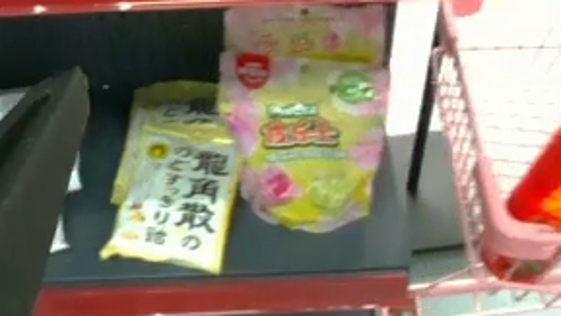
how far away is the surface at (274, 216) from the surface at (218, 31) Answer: Somewhere around 24.9 centimeters.
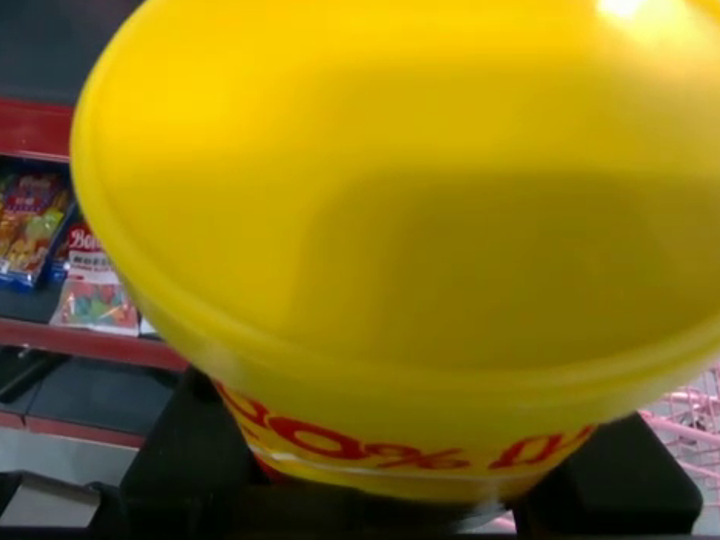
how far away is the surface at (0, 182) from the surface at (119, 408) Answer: Somewhere around 51.7 centimeters.
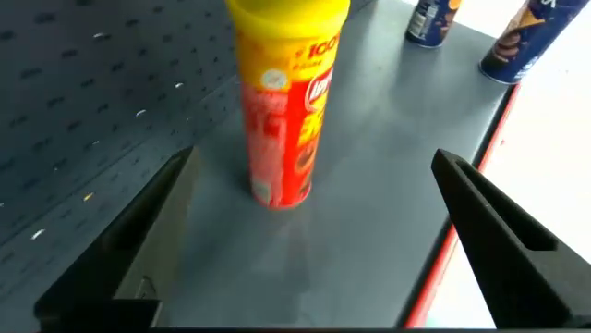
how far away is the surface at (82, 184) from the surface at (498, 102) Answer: Somewhere around 54.0 centimeters.
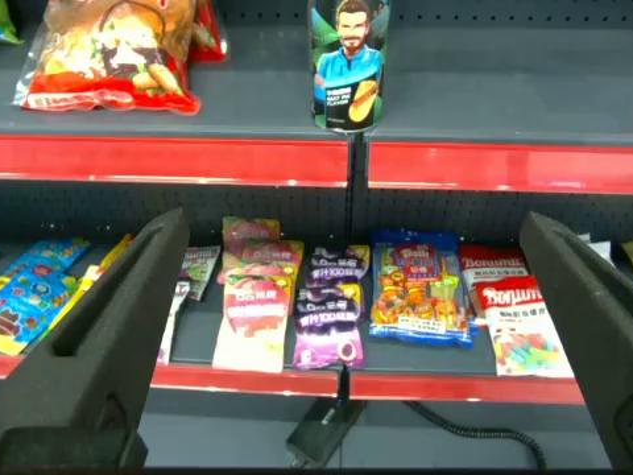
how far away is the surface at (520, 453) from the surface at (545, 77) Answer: Somewhere around 85.8 centimeters.
